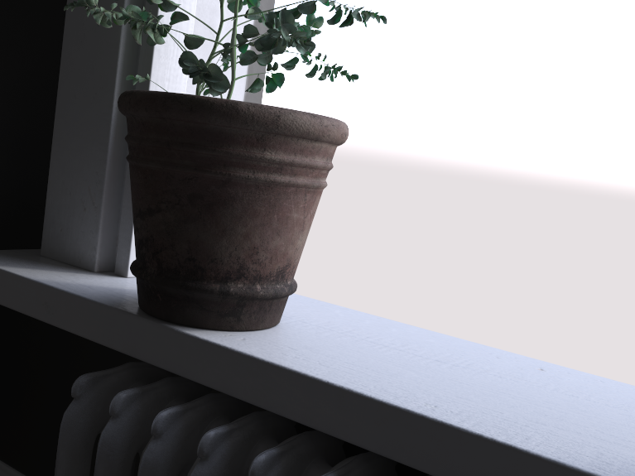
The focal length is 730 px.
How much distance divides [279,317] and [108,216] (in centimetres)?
46

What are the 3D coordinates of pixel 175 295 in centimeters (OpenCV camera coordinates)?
(-22, 9, 110)

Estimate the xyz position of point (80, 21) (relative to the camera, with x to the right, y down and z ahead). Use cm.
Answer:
(-47, -43, 145)

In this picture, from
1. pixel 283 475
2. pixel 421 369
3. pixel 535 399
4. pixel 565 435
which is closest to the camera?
pixel 565 435

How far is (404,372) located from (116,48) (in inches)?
32.6

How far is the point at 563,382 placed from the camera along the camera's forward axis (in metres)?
1.11

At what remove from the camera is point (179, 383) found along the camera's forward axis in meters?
1.15

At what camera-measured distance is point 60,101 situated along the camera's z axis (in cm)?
148

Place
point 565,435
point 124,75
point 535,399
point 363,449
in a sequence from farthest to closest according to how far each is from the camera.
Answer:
point 124,75
point 363,449
point 535,399
point 565,435

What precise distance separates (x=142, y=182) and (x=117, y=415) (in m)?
0.34

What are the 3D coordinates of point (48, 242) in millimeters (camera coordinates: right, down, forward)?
(-560, 10, 1507)

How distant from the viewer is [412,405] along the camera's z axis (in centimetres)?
90

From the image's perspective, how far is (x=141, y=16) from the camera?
1247 mm

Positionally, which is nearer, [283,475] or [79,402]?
[283,475]

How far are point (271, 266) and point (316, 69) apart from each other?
362 millimetres

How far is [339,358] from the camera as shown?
3.47ft

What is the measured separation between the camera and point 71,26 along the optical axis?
1.46 metres

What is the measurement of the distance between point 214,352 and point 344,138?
39cm

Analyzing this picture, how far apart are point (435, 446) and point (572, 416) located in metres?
0.21

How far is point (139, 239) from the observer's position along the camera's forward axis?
1.14 metres

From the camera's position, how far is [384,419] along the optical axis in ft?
2.93

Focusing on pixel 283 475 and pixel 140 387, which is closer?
pixel 283 475

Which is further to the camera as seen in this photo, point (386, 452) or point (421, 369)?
point (421, 369)
